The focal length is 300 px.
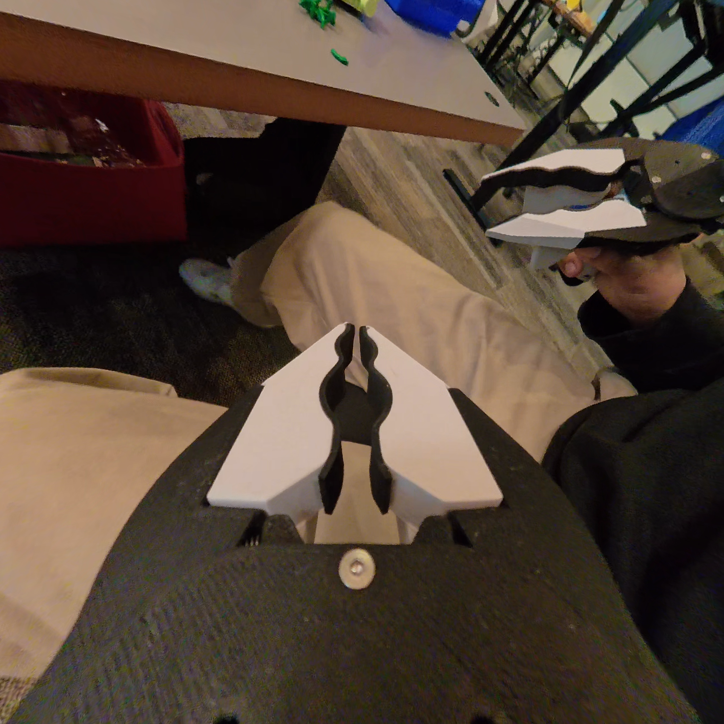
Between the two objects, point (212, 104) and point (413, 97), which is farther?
point (413, 97)

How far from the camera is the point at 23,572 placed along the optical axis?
6.26 inches

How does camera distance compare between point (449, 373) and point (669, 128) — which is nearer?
point (449, 373)

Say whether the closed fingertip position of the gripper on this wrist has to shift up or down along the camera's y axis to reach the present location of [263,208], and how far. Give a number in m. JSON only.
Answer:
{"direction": "up", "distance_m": 0.451}

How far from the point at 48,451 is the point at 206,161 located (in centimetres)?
86.4

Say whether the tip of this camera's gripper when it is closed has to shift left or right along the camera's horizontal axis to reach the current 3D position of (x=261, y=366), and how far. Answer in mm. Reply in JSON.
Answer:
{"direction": "left", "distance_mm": 277}

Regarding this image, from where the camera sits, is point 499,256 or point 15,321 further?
point 499,256

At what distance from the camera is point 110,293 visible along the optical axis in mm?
732

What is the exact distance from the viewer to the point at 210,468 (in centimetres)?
7.1

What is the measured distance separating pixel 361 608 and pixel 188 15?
357 millimetres

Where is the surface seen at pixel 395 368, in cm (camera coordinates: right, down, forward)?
(1.2, 0.2, 10.5)

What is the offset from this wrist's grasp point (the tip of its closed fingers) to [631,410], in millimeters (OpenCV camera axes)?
(235, 56, 112)

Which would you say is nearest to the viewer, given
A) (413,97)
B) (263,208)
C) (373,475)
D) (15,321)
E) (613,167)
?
(373,475)

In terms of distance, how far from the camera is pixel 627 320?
31.8cm

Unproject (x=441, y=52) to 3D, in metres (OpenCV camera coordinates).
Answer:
(0.128, -0.495, 0.487)

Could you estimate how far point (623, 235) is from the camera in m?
0.209

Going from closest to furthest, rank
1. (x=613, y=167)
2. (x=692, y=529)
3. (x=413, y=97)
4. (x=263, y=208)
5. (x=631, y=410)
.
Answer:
1. (x=692, y=529)
2. (x=613, y=167)
3. (x=631, y=410)
4. (x=413, y=97)
5. (x=263, y=208)

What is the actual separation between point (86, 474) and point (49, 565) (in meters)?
0.046

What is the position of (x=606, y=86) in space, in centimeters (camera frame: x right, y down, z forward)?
(377.4, -426.4, 469.5)

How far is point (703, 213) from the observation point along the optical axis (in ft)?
0.671

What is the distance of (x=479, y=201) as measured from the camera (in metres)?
1.761

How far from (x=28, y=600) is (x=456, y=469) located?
0.765ft

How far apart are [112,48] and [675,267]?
0.435m

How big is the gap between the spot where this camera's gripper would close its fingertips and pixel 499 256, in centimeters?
192.2

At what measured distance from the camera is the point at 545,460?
0.914 ft

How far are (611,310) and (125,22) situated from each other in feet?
1.546

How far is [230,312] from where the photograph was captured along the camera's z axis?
0.858 metres
